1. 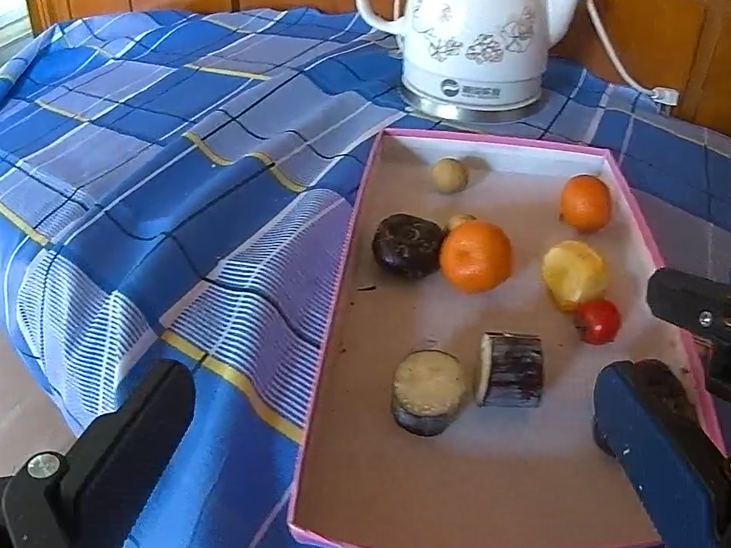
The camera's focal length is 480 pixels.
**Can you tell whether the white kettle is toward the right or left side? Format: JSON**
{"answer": "right"}

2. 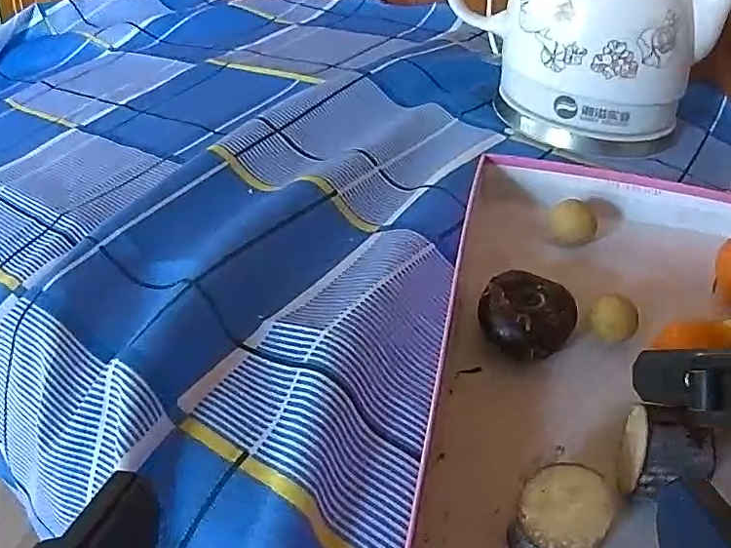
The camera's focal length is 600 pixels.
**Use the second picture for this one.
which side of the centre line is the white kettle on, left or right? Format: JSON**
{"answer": "right"}

